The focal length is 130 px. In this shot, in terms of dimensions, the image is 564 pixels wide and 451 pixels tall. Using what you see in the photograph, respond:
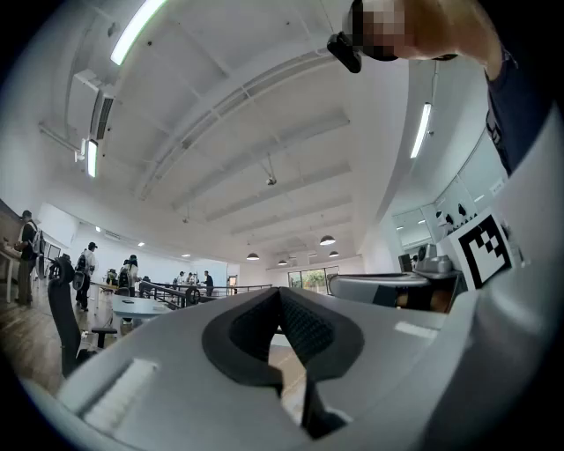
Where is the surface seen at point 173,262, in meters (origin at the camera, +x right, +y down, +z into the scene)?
(-4.796, 1.826, 4.981)

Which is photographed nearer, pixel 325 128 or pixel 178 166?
pixel 325 128

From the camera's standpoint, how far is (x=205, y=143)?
232.3 centimetres

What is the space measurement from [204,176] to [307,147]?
274.2cm

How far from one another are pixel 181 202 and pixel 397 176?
17.935ft

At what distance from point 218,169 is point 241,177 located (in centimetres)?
68.1

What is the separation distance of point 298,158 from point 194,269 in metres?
6.275

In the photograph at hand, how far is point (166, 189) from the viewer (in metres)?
3.246

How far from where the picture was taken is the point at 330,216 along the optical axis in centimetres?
544.5

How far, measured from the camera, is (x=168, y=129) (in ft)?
5.451

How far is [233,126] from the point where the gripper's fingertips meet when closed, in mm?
2900

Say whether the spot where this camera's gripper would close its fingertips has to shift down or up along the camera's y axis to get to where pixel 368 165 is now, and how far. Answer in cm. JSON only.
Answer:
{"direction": "up", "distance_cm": 112.4}

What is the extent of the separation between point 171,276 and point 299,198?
6.314 m

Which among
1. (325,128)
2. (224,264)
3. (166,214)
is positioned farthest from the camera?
(224,264)

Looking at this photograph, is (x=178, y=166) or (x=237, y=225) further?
(x=237, y=225)

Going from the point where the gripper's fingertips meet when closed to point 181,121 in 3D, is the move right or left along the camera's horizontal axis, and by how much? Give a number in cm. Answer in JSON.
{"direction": "left", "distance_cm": 163.9}

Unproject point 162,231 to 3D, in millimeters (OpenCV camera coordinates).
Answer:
(-4057, 291, 3775)

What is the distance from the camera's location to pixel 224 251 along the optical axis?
5.893 m

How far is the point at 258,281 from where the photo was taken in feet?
20.256

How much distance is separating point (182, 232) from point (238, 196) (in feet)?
8.724

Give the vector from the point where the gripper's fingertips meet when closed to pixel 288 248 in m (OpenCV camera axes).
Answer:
(0.517, 1.316, 6.793)

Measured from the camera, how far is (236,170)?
2978 mm

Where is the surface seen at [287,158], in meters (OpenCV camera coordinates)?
(0.221, -1.557, 3.033)

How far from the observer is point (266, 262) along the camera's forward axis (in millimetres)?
6741

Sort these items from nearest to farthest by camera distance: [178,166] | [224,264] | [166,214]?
[178,166] < [166,214] < [224,264]

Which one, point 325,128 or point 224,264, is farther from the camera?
point 224,264

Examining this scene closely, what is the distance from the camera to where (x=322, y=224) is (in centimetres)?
595.6
